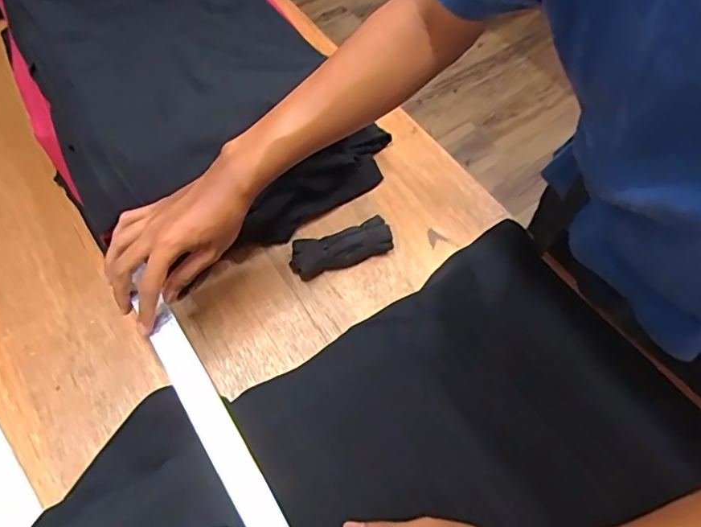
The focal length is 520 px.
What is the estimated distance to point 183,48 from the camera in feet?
2.340

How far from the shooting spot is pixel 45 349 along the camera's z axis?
586 millimetres

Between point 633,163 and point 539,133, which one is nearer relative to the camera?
point 633,163

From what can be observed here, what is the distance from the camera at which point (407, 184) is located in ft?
2.378

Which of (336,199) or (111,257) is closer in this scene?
(111,257)

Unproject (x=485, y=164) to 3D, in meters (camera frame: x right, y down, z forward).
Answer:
(0.455, -0.338, 1.763)

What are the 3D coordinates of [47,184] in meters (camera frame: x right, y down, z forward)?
(-0.401, -0.105, 0.680)

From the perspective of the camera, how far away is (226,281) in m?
0.639

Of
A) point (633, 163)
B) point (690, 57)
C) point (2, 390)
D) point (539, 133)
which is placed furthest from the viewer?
point (539, 133)

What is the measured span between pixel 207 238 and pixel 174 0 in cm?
46.6

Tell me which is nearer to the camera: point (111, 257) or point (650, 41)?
point (650, 41)

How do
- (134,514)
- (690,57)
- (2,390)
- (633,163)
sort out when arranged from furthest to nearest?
(2,390)
(134,514)
(633,163)
(690,57)

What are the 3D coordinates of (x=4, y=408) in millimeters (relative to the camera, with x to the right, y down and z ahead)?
(-370, 154, 555)

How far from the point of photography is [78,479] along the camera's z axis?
0.523 meters

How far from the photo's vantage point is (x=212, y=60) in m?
0.703

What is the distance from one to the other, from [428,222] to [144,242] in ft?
1.204

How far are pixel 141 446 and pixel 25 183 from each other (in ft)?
1.314

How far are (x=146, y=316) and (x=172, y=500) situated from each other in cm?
16.0

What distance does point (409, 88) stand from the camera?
1.595 feet

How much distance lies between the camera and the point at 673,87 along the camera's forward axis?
0.316 m

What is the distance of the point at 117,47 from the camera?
0.693 m

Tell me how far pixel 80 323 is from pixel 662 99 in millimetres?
597

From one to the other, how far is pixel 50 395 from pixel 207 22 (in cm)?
53.8
